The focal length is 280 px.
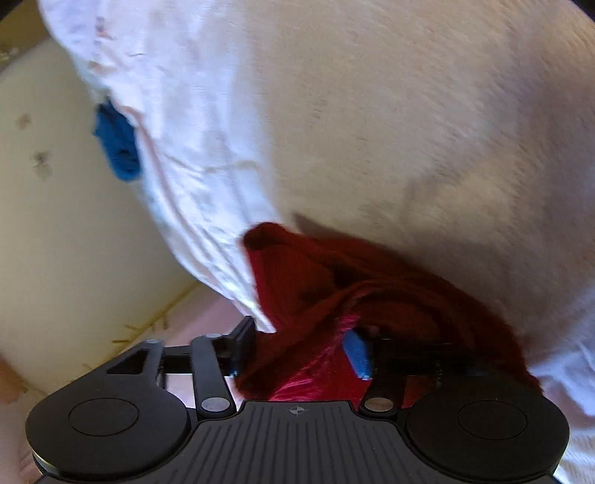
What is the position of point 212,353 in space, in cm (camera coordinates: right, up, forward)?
(-2.7, -3.1, 8.3)

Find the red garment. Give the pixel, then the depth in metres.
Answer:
(298, 272), 0.149 metres

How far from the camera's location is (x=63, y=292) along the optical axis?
120.9 centimetres

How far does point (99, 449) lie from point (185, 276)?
1868 mm

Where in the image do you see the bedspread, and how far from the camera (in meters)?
[372,112], 0.105 meters

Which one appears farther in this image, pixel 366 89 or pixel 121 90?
pixel 121 90

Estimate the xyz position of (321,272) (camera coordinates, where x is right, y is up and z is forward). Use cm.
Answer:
(1.2, -0.8, 14.8)

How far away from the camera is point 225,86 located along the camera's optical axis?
0.559 feet

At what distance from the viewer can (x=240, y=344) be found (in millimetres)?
100

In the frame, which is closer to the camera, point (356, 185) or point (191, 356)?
point (191, 356)

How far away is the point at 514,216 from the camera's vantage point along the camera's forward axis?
8.1 centimetres

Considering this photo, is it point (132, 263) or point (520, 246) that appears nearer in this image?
point (520, 246)

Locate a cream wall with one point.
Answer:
[56, 261]

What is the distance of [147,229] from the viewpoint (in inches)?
59.46

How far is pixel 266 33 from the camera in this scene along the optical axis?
0.11 m

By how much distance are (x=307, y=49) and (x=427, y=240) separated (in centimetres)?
10.8

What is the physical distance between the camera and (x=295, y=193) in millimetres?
188

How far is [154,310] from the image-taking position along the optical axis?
1.65 m

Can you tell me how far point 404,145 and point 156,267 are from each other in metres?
1.78

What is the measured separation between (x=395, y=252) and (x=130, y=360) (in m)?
0.13
